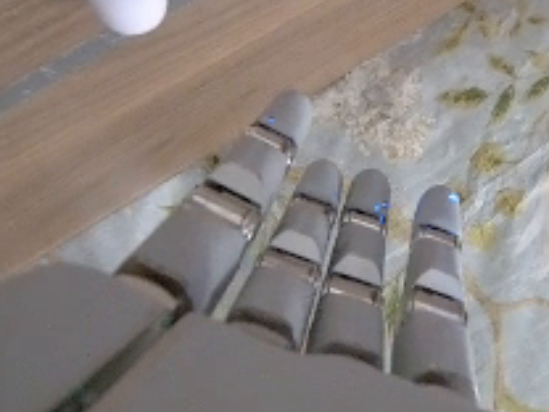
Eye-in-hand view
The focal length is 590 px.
The z-distance from the camera to the point at (262,54) is 47 centimeters.
From the lens, the point at (486,357) is about 52 centimeters away.
In this image, the depth of the point at (64,138) is roughly 43 centimeters.
Seen from the camera, of the point at (101,112) and the point at (93,172) the further one is the point at (93,172).
